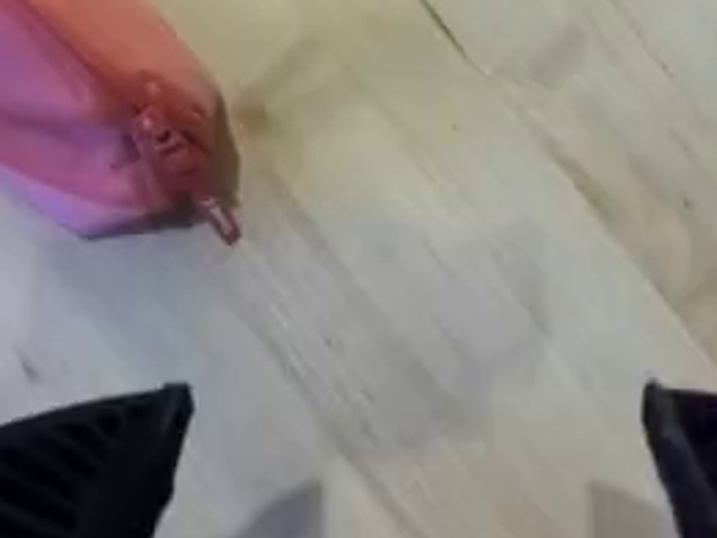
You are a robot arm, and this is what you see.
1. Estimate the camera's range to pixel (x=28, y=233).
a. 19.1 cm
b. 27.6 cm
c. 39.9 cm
c.
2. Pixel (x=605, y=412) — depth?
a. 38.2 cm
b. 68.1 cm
a.
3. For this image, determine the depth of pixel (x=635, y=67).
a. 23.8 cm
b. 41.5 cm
b.
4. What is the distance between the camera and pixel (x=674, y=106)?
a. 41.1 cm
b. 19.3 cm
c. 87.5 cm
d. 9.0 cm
a.
